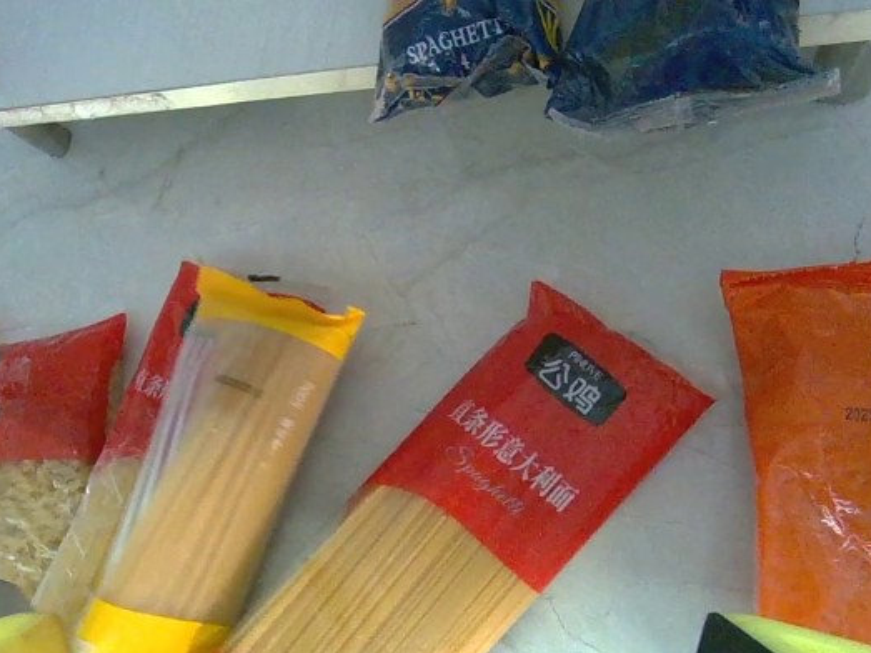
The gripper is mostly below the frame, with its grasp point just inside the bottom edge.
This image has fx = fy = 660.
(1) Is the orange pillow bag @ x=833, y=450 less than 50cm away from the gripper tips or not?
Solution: yes
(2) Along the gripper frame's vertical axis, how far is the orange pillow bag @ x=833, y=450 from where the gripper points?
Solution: down by 3.6cm
